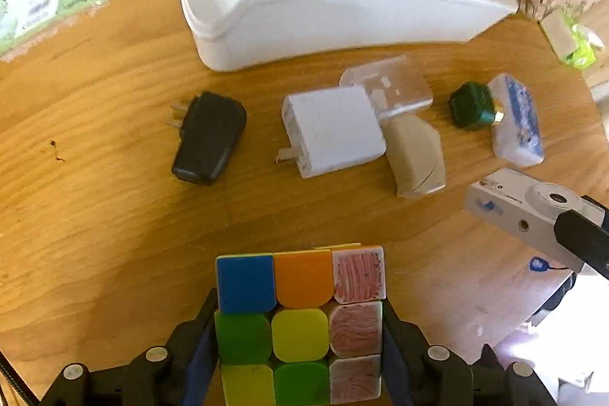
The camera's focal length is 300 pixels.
Operator: To approach the white charger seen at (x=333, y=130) from the side away from the black adapter, do I come in from the left or right, in the camera view?
Robot: right
Operator: Looking from the camera, where would a wedge on the black adapter stop it from drifting sideways into the white charger, left or right?
Robot: right
